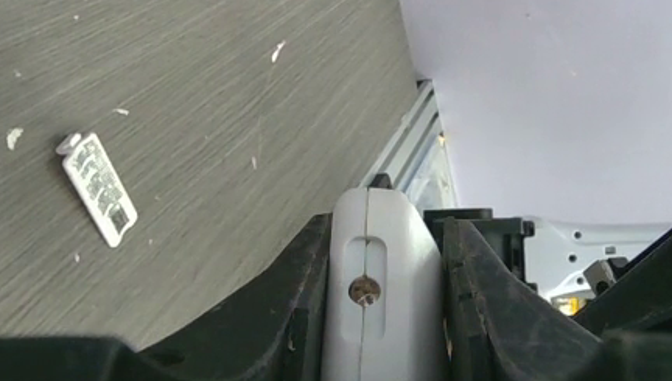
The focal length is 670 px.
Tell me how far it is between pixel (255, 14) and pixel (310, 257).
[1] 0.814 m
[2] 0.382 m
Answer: 2
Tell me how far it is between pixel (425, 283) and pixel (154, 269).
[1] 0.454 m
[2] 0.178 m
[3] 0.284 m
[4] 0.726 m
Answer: 3
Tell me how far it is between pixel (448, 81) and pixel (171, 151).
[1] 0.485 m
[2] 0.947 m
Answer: 1
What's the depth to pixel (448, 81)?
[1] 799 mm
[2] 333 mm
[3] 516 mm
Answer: 1
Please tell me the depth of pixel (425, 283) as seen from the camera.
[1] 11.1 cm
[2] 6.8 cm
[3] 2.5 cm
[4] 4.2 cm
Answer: 1
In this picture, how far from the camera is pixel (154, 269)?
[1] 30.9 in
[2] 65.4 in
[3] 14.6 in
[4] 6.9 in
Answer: 3
